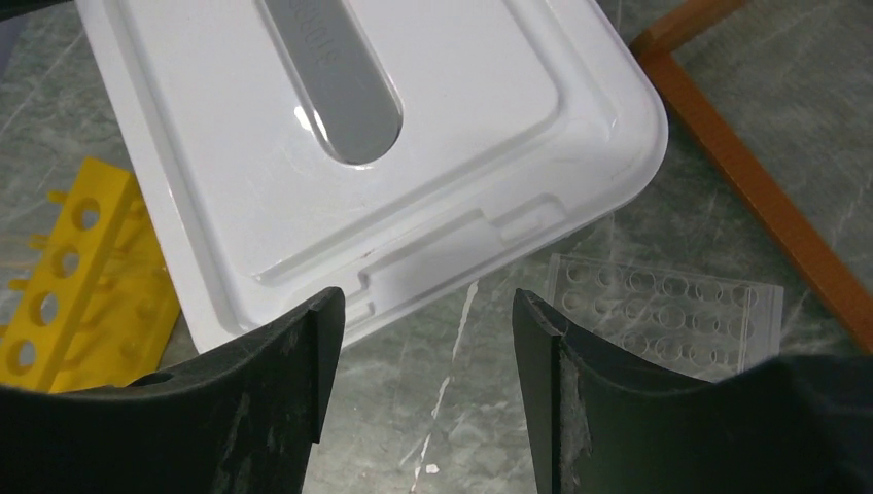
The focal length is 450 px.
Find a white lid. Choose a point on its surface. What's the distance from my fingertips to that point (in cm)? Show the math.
Where the fingertips would meet: pixel (427, 301), depth: about 14.9 cm
White lid: pixel (522, 102), depth: about 17.3 cm
Ahead = object depth - fingertip depth = 17.3 - 14.9 = 2.4 cm
Right of the fingertips: about 3.6 cm
Down from the fingertips: about -7.4 cm
Distance = sqrt(ahead^2 + right^2 + down^2) = sqrt(2.4^2 + 3.6^2 + (-7.4)^2) = 8.6 cm
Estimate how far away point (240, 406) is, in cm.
7.5
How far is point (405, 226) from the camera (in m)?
0.176
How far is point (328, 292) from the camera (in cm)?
14.2
